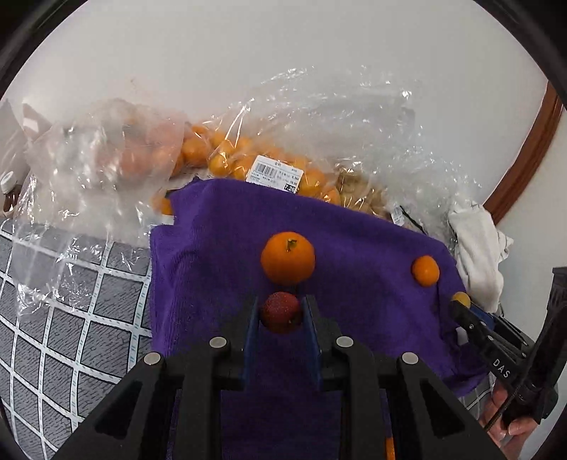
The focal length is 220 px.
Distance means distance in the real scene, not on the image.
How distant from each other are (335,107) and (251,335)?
0.948 ft

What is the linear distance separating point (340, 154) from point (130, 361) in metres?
0.324

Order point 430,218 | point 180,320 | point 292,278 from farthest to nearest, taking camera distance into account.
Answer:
point 430,218, point 292,278, point 180,320

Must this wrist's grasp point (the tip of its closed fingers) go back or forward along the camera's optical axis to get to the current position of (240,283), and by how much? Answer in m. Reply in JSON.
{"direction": "forward", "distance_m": 0.027}

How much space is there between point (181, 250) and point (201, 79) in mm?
252

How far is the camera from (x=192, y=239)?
13.4cm

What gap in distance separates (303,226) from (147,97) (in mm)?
296

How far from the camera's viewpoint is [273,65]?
0.215 m

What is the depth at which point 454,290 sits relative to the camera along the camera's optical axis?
8.70 inches

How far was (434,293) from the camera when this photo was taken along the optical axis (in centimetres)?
23.4

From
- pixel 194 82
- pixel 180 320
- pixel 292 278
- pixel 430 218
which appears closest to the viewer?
pixel 180 320

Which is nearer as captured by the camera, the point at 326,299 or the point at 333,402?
the point at 333,402

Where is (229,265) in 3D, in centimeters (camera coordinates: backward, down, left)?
(-15.5, 1.4, 3.7)

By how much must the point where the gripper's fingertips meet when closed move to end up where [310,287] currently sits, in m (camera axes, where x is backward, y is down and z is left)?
(-0.052, 0.001, -0.026)

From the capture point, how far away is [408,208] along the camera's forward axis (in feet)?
0.886

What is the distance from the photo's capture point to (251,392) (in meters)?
0.109

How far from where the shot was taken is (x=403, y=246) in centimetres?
24.2

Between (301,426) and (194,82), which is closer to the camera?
(301,426)

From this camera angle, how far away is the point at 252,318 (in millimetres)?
93

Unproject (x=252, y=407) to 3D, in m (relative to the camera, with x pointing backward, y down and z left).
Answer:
(-0.101, 0.095, 0.016)

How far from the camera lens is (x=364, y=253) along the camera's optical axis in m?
0.231

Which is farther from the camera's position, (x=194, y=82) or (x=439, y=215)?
(x=439, y=215)

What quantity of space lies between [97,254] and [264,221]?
0.492 feet

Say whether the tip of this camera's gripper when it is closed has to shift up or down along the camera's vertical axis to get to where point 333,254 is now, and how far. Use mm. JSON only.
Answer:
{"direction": "up", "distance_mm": 26}

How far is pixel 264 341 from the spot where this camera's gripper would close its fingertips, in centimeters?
3.4

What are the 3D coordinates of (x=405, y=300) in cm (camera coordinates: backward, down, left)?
(-20.9, 6.1, -14.0)

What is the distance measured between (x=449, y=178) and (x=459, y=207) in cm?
14.7
